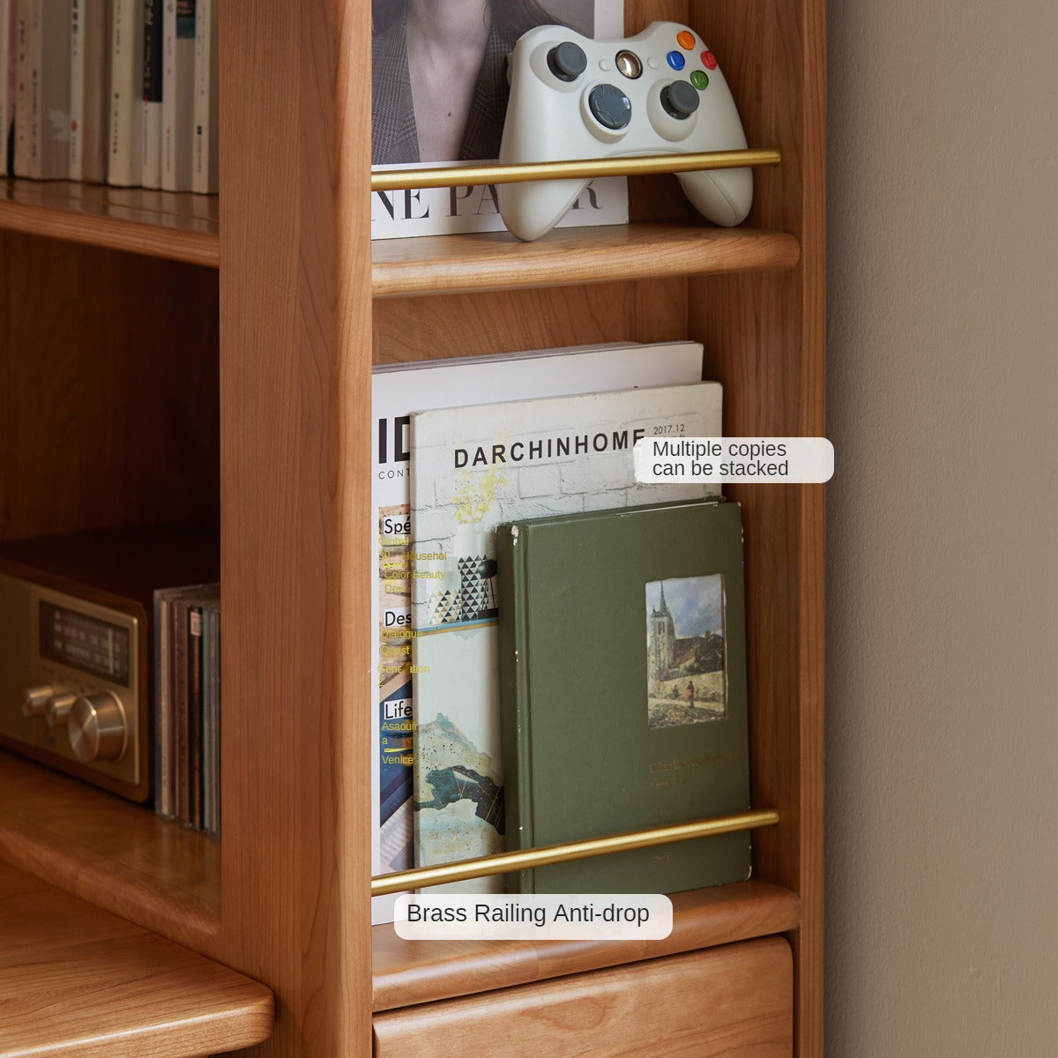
Query: real length of the magazine at (462, 572), in feet? A rough figure will do.
Result: 1 ft
Query: Does the green hardcover book at (623, 691) stretch wider than 0.4 ft?
Result: yes
Query: 0.42 ft wide hole, the magazine at (462, 572) pass or not
Result: no
Query: the white game controller broader than 0.2 ft
Result: yes
Query: Let me know the depth of the gold railing rod at (568, 170). Measure in feet. A rough figure will do.
Result: 5 ft
